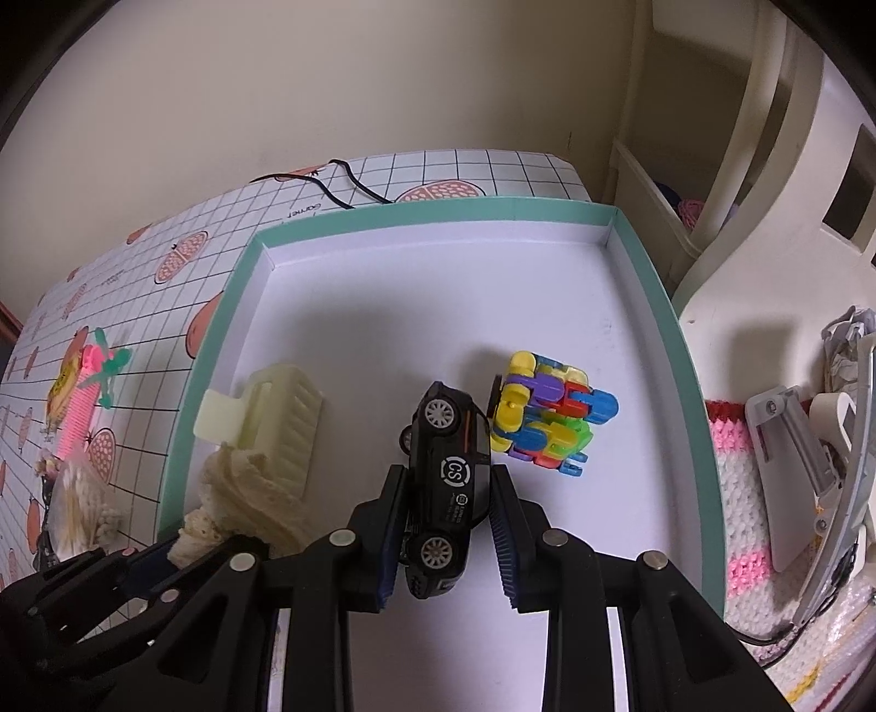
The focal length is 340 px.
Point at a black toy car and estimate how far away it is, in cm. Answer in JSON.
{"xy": [445, 443], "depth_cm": 10.7}
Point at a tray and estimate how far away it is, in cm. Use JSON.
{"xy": [390, 300], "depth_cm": 17.4}
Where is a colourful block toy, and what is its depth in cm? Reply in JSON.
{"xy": [542, 411], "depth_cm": 10.7}
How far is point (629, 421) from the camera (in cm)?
13.3
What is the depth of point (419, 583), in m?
0.092
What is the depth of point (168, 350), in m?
0.183
